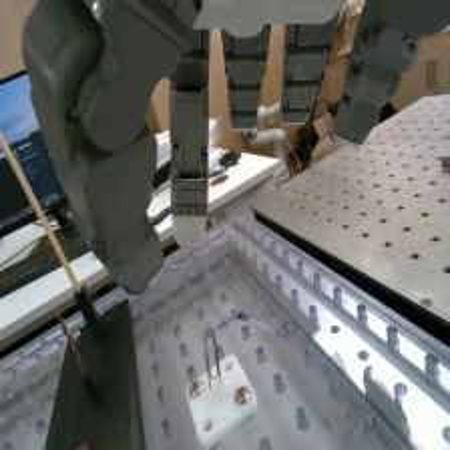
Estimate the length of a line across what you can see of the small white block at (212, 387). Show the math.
Real size ≈ 4.1 cm
Endpoints: (187, 400), (245, 371)
Size in the image = √((245 - 187)² + (400 - 371)²) = 65 px
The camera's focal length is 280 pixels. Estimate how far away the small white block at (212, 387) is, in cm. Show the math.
Distance from the camera = focal length × real size / size in the image = 280 × 4.1 / 65 = 17.7 cm
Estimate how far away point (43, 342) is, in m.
0.322
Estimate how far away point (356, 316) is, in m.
0.198
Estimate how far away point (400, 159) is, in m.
0.357
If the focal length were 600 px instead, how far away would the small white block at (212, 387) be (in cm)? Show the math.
Distance from the camera = focal length × real size / size in the image = 600 × 4.1 / 65 = 37.8 cm
